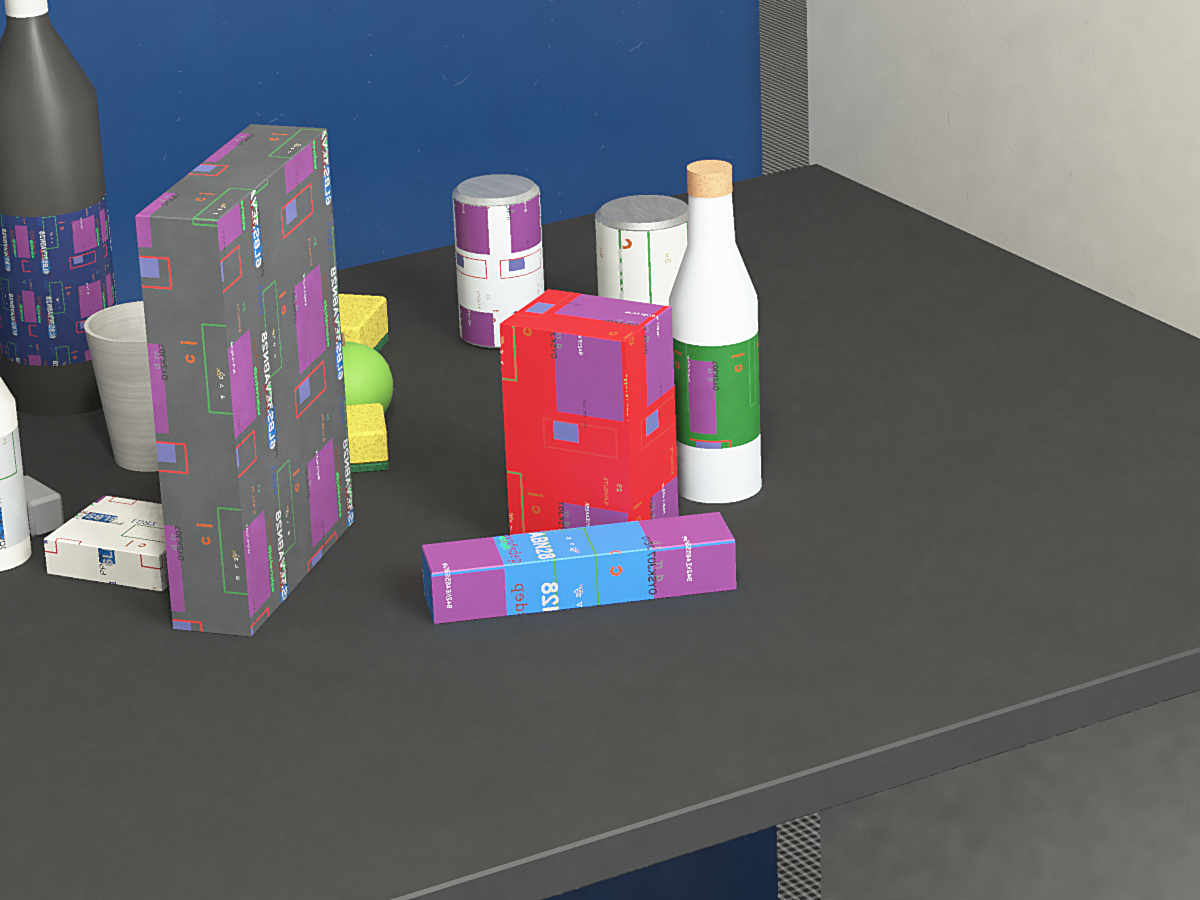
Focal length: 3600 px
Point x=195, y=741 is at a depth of 2.16 m.
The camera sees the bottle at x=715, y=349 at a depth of 2.41 m.
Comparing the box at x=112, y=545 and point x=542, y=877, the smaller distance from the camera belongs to point x=542, y=877.
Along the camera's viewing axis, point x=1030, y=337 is 2.73 m out.
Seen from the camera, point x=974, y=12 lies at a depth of 2.87 m.
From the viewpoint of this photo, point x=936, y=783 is 3.19 m away.
